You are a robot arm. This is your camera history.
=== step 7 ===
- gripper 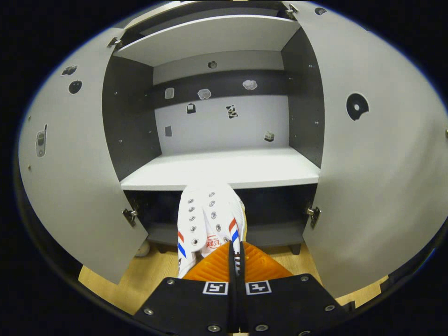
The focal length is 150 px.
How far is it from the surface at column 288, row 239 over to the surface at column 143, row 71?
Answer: About 75cm.
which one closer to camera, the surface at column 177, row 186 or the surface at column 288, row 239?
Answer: The surface at column 177, row 186.
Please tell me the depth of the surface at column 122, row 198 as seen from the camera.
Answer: About 32cm.
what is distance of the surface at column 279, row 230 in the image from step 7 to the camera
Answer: About 40cm.
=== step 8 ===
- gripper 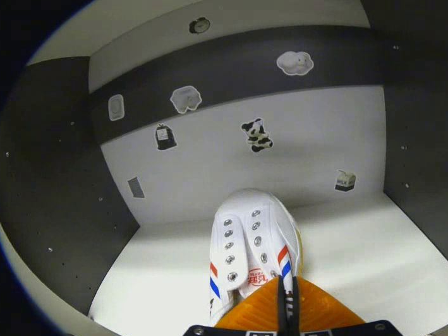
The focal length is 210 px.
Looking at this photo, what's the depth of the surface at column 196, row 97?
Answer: About 29cm.
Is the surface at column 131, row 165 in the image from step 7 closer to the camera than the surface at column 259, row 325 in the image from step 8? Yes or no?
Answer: No.
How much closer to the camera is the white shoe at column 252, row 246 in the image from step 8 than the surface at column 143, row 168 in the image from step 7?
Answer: 25cm.
